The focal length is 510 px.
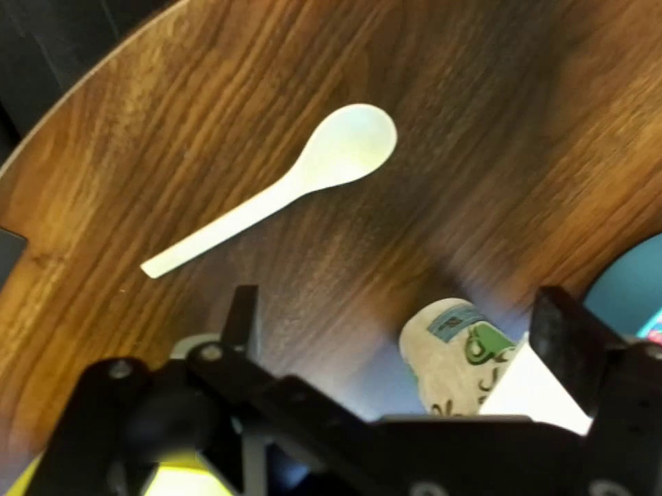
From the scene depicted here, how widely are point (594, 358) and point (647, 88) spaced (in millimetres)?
225

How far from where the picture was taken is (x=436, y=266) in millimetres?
317

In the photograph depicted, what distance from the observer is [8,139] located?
3.154 ft

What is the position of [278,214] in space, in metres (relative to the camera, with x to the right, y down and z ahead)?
(-0.028, -0.018, 0.265)

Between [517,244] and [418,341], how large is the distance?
87 mm

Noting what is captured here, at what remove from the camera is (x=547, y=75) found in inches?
10.56

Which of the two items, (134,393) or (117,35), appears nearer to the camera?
(134,393)

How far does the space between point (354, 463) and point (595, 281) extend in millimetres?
343

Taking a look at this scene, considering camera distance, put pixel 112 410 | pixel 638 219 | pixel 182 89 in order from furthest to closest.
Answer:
pixel 638 219 → pixel 182 89 → pixel 112 410

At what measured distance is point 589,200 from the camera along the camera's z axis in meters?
0.32

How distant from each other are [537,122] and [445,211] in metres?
0.07

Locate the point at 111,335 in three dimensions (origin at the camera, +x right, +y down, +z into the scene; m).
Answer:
(-0.122, 0.049, 0.274)

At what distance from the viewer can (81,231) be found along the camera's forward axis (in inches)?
9.37

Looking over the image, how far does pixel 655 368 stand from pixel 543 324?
44 millimetres

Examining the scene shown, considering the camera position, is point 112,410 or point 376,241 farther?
point 376,241

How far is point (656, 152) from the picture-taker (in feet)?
1.04

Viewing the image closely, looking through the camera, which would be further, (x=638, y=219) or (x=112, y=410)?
(x=638, y=219)

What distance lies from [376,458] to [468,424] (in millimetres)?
28

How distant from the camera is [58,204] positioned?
0.747 ft

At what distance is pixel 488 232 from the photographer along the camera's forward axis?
0.31 m

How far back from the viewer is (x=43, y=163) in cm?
21.7

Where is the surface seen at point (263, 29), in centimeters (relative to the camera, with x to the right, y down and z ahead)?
(-2.9, -9.3, 21.6)

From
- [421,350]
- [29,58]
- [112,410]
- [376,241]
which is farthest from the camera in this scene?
[29,58]
